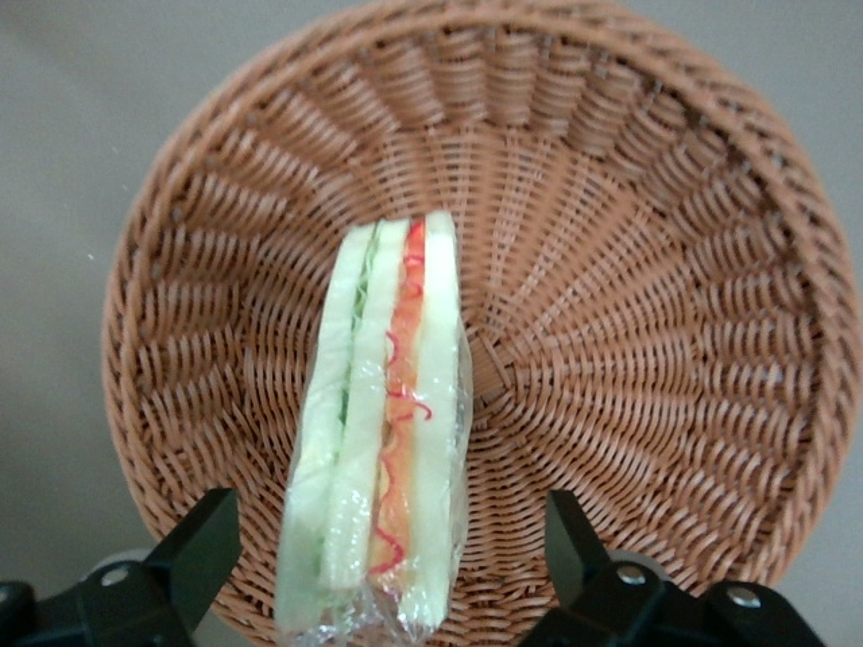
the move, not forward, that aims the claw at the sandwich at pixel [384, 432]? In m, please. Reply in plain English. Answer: The move is 0.004 metres to the left and 0.020 metres up.
